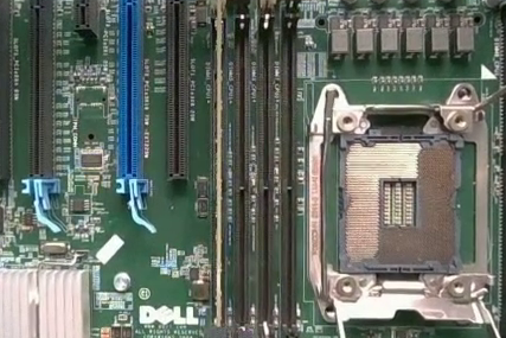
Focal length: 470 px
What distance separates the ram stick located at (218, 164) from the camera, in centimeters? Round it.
Somewhere near 18 centimeters.
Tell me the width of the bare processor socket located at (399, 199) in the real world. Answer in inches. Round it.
3 inches wide.
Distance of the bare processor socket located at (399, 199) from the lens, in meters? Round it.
The depth is 0.20 meters.
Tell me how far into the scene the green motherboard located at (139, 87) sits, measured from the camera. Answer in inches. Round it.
Depth: 8 inches.
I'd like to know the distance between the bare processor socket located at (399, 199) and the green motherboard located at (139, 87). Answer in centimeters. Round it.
That's roughly 12 centimeters.
